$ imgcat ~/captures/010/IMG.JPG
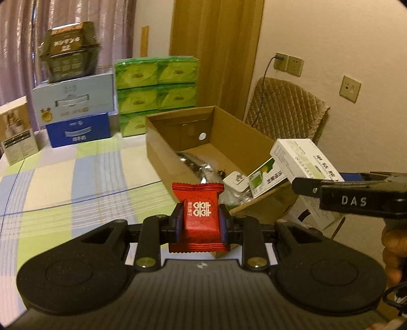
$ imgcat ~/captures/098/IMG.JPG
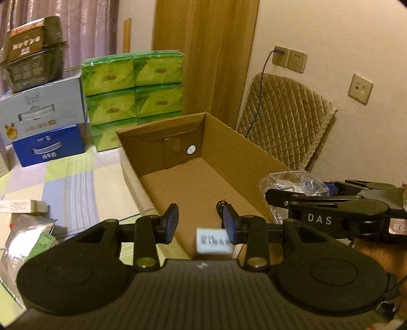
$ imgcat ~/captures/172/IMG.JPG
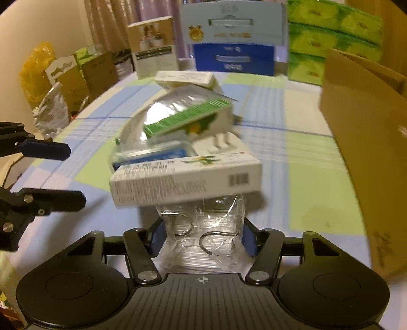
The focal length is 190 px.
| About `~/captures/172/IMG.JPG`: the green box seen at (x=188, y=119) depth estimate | 8.4 inches. |
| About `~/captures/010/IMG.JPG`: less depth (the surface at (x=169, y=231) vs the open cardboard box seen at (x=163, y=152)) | The surface at (x=169, y=231). |
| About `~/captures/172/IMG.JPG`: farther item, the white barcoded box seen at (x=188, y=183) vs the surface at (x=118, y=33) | The surface at (x=118, y=33). |
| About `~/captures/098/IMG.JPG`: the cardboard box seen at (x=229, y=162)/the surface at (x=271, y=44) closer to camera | The cardboard box seen at (x=229, y=162). |
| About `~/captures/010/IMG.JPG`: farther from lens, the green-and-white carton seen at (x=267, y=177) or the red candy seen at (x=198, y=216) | The green-and-white carton. |
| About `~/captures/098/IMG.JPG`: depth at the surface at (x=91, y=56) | 40.7 inches. |
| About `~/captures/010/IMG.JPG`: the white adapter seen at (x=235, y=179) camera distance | 17.1 inches. |
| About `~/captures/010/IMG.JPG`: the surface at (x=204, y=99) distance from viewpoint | 36.5 inches. |
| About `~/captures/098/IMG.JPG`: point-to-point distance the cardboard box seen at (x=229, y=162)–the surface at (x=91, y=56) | 50.6 inches. |
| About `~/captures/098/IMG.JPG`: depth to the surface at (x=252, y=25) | 28.3 inches. |
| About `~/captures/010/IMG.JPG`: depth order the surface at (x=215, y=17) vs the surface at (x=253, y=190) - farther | The surface at (x=215, y=17). |
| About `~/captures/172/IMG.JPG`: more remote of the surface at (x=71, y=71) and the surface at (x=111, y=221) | The surface at (x=71, y=71). |
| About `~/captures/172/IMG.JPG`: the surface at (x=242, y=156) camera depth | 6.5 inches. |
